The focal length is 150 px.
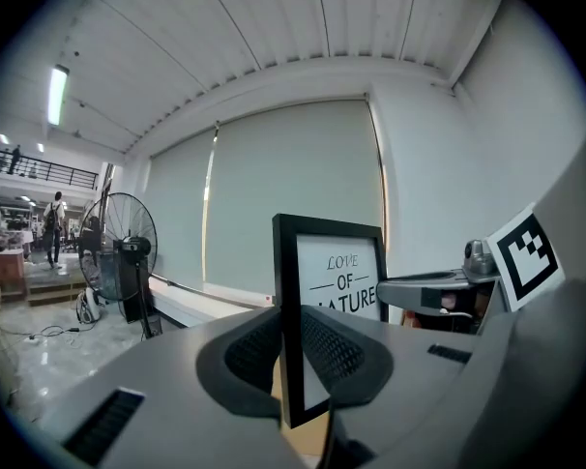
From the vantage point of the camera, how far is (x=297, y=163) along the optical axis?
140.3 centimetres

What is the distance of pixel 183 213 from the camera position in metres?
1.80

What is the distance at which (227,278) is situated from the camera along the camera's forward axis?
5.176ft

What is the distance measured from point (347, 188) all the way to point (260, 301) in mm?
1472

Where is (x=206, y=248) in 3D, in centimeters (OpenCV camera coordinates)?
(-107.7, 16.8, 166.4)

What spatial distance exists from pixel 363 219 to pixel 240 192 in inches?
51.28

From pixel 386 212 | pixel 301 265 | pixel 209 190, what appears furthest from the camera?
pixel 209 190

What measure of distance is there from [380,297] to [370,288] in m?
0.02

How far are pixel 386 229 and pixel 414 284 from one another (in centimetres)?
125.4

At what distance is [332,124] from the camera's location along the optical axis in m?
1.32

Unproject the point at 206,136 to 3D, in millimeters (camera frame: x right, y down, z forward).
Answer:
(-1278, -1453, 1750)

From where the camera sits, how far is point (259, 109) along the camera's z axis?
1.52m

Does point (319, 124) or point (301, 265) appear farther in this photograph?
point (319, 124)

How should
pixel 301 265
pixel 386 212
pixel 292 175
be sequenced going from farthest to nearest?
1. pixel 292 175
2. pixel 386 212
3. pixel 301 265

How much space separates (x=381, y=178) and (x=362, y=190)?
0.763 feet

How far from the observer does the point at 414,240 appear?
3.076ft

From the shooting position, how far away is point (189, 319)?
1.47 metres

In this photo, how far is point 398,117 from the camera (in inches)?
37.77

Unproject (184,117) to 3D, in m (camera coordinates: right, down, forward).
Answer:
(-1.643, -1.781, 1.557)

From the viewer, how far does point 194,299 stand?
1.65 meters

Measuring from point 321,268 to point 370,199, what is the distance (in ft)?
4.40

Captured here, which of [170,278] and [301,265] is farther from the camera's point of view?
[170,278]

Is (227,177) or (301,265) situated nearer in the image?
(301,265)
